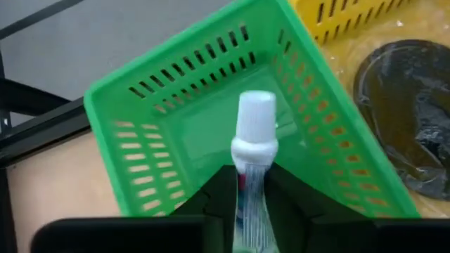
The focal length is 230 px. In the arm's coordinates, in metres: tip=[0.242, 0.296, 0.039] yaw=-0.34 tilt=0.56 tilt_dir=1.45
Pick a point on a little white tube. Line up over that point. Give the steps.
Little white tube: pixel (253, 151)
Going straight down, the gripper lands at: (247, 169)
Gap right in the picture: about 0.003 m
Gap up in the picture: about 0.006 m
Picture right, in the arm's axes = (cos(yaw), sin(yaw)) = (cos(-0.34), sin(-0.34)) = (0.943, -0.333)
Picture up, in the arm's axes = (-sin(yaw), cos(yaw)) = (0.333, 0.943)
Move = gap right * picture right + gap up * picture up = 0.003 * (0.943, -0.333) + 0.006 * (0.333, 0.943) = (0.005, 0.005) m
New position = tip + move = (0.242, 0.296) + (0.005, 0.005) = (0.247, 0.301) m
Length of the move = sqrt(0.005^2 + 0.005^2) = 0.007 m
Lined up already (within 0.02 m)? 0.007 < 0.02, so yes
